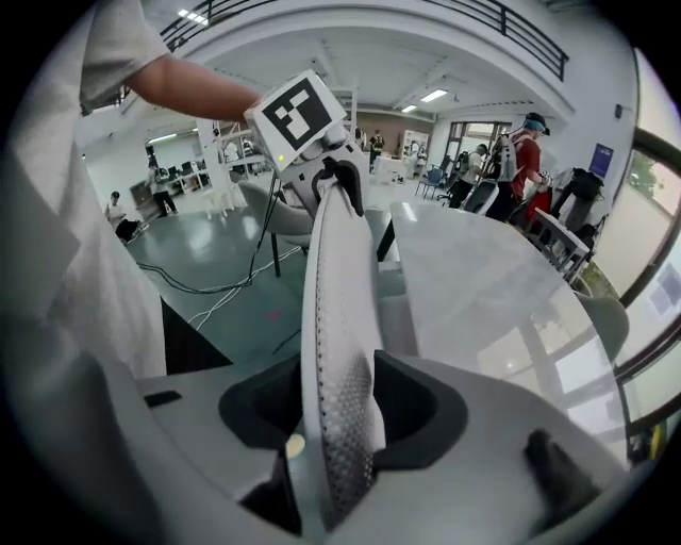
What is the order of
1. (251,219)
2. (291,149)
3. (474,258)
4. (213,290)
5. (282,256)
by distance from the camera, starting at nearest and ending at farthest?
(291,149)
(474,258)
(213,290)
(282,256)
(251,219)

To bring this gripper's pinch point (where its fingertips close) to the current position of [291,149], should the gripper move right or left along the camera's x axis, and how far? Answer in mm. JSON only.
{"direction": "left", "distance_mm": 39}

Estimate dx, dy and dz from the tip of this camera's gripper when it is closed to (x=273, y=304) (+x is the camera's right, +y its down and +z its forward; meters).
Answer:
(-0.501, 0.169, 0.976)

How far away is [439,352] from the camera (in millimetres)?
184

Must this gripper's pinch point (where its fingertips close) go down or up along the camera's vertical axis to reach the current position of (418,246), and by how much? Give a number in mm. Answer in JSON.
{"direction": "up", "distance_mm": 117}

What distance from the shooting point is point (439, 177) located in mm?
3342

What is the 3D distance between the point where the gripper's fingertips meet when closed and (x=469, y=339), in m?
0.216

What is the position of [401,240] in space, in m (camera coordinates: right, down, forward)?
(0.135, -0.081, 0.368)

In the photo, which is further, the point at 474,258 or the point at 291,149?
the point at 474,258

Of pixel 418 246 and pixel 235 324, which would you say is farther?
pixel 235 324

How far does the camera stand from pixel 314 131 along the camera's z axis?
0.111 metres

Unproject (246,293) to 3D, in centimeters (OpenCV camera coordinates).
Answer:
(-77.0, 15.1, 113.5)

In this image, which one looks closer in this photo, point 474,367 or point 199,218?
point 474,367

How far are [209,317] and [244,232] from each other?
3.872ft

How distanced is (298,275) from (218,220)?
1851 millimetres

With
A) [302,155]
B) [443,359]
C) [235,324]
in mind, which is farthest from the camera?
[235,324]

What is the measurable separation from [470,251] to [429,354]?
320 millimetres

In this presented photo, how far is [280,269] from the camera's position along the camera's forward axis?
4.377 feet

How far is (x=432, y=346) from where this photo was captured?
191 millimetres

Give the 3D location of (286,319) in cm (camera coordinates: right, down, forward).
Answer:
(-38.8, 30.6, 101.2)

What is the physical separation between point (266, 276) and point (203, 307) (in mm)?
569

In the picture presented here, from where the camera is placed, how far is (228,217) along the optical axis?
2.044 metres

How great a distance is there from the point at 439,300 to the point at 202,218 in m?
3.233

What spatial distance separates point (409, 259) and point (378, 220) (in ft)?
6.100

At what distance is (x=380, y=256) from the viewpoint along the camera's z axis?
2.317 feet

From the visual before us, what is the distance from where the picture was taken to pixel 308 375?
0.071 m

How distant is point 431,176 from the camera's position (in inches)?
137.37
